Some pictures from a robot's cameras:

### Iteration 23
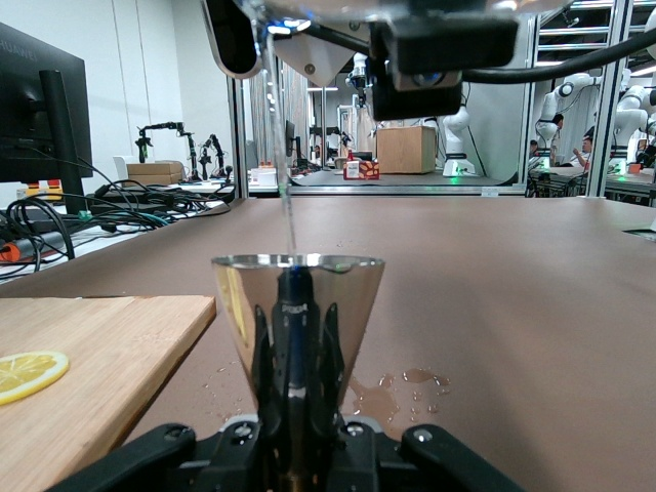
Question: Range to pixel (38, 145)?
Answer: about 86.7 centimeters

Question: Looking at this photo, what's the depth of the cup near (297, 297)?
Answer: about 10.2 centimeters


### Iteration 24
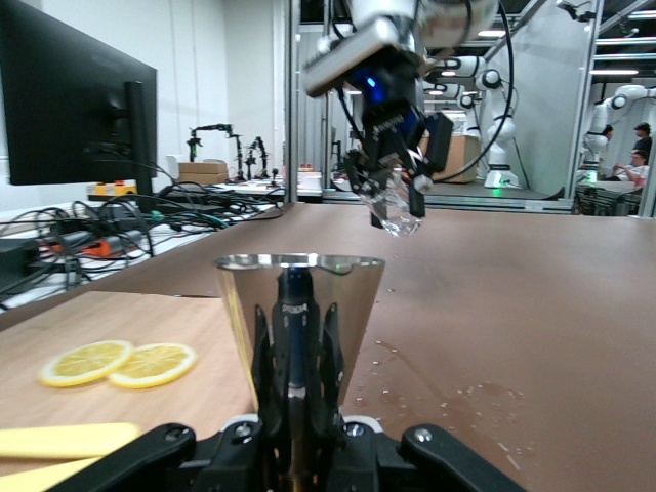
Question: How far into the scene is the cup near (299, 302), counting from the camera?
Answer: about 9.8 centimeters


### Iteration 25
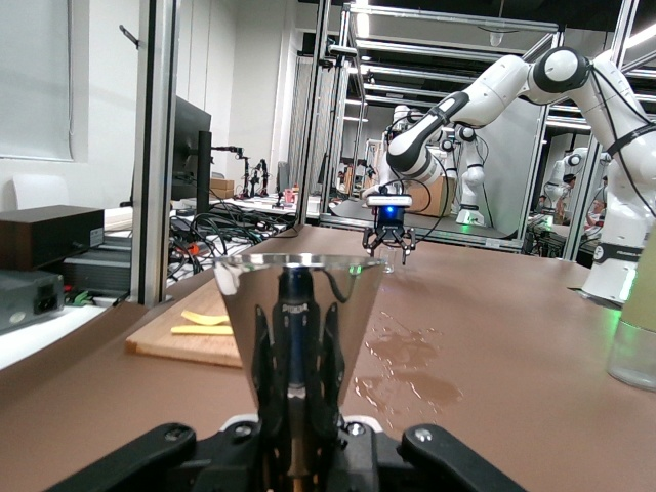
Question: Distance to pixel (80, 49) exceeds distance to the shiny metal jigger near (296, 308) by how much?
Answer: about 259.8 centimeters

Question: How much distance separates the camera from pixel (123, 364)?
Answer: about 44.5 centimeters

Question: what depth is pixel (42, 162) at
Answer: about 244.4 centimeters

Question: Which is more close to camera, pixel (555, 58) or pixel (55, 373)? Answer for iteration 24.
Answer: pixel (55, 373)

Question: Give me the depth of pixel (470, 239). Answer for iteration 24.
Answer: about 86.5 centimeters

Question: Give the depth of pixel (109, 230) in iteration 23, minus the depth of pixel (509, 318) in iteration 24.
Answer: 40.0 centimeters

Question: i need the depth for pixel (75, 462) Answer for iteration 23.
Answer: about 17.5 centimeters

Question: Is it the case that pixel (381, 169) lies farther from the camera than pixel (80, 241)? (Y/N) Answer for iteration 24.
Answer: N

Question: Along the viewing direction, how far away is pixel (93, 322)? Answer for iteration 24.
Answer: about 35.5 centimeters

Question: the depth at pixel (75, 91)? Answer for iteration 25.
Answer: about 273.2 centimeters

